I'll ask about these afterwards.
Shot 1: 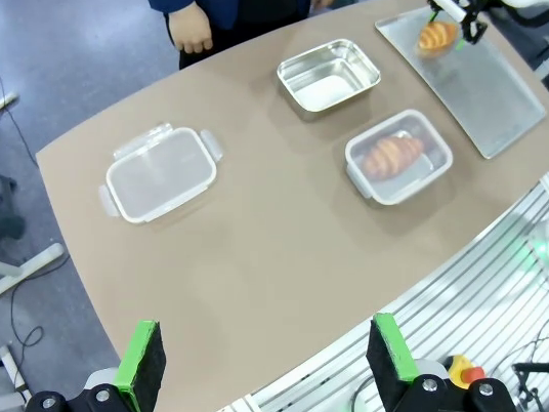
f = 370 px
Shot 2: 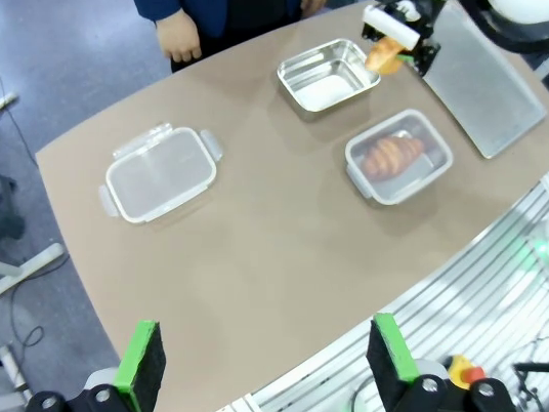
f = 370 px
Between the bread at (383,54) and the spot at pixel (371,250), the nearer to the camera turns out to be the bread at (383,54).
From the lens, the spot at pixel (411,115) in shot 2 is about 0.65 m away.
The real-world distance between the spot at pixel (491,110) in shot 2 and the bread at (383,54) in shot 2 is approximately 0.41 m.
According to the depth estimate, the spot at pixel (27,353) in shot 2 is 1.32 m from the camera.
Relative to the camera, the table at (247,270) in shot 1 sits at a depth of 0.61 m.
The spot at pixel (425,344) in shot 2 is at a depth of 0.72 m.
